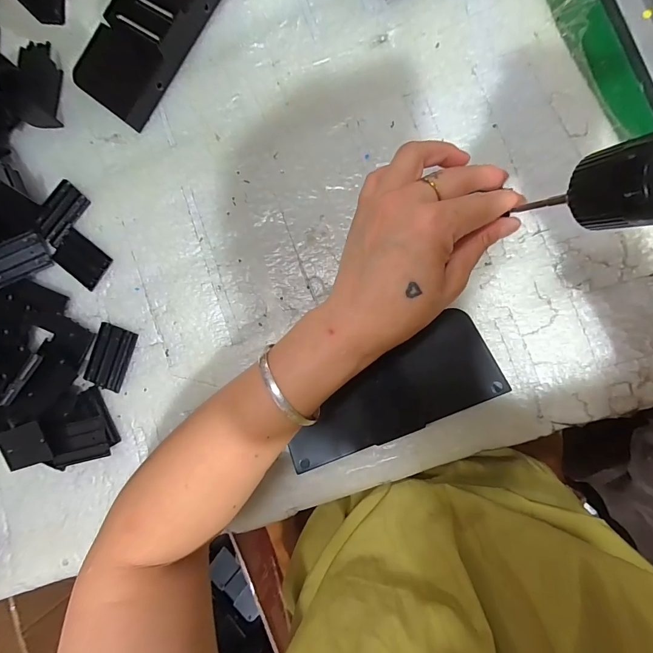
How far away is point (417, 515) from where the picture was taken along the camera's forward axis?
10.32 inches

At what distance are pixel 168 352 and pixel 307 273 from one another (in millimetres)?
140

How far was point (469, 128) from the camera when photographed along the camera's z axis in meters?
0.284

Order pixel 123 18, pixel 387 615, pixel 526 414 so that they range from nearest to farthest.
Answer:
pixel 387 615 < pixel 526 414 < pixel 123 18

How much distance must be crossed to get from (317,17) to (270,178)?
0.146m

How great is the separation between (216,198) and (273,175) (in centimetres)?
5.4

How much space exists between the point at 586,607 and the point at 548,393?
0.141 metres

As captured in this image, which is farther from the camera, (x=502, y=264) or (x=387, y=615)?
(x=502, y=264)

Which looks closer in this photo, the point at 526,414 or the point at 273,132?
the point at 526,414

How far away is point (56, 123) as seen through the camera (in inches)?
13.18

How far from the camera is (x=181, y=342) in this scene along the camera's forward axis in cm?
31.1

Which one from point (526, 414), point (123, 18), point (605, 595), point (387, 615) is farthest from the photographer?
point (123, 18)

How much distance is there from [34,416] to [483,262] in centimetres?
39.0

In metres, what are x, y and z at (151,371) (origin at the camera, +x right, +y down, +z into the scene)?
(-0.153, 0.039, 0.313)

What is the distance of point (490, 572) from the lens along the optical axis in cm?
20.4

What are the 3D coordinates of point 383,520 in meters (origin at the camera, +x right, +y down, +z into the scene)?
(0.045, 0.153, 0.281)

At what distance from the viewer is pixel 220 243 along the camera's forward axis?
1.028 ft

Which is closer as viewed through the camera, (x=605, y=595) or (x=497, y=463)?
(x=605, y=595)

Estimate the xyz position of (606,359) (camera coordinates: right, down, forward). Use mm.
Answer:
(205, 24, 263)

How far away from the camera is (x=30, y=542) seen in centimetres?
31.6

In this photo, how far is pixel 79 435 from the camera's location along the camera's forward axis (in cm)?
31.0

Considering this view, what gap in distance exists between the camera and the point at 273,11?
1.039 ft

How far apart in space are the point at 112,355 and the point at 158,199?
144mm
